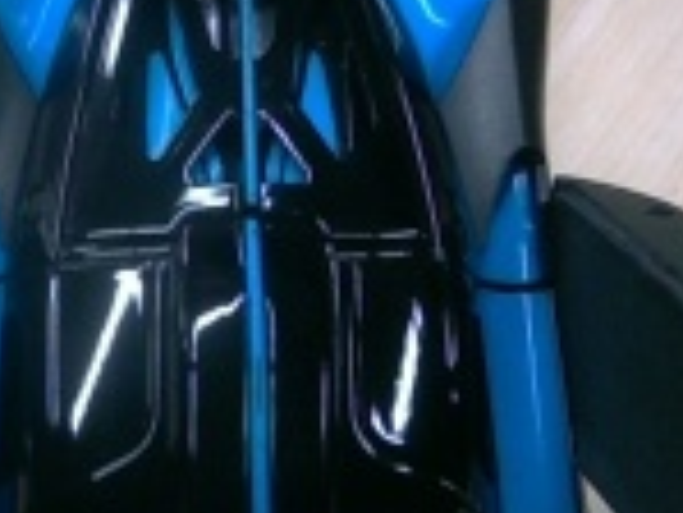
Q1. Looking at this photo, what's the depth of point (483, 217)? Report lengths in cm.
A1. 9.3

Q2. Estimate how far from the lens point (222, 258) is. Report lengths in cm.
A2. 8.7

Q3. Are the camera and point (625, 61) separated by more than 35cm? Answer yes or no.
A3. no

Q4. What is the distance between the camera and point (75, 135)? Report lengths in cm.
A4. 8.7

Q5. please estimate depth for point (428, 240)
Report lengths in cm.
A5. 9.2

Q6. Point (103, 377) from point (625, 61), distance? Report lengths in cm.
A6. 9.9

